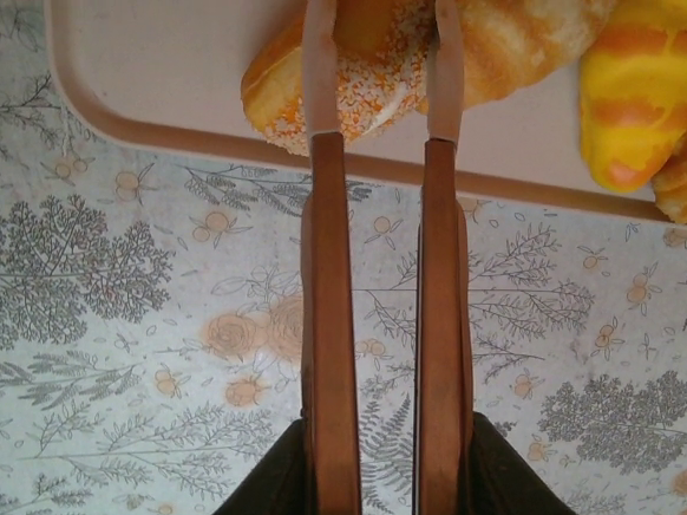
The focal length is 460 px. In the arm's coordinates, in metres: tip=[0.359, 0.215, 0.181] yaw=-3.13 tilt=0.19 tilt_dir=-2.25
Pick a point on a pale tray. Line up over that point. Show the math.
Pale tray: at (149, 67)
Where the gripper would land: (384, 438)
Error right in the picture ~ -0.087 m
Error up in the picture ~ 0.091 m
Picture right, in the arm's axes = (cos(yaw), sin(yaw)) = (cos(-3.13), sin(-3.13)) = (-1.000, -0.012)
Picture up, in the arm's axes = (-sin(yaw), cos(yaw)) = (0.012, -1.000)
Move = error right * picture right + error up * picture up = -0.087 * (-1.000, -0.012) + 0.091 * (0.012, -1.000) = (0.088, -0.090) m
Goal = tip + move = (0.359, 0.215) + (0.088, -0.090) = (0.447, 0.125) m
Distance to move = sqrt(0.088**2 + (-0.090)**2) = 0.126 m
Lined up before moving (within 0.02 m)? 0.126 >= 0.02, so no
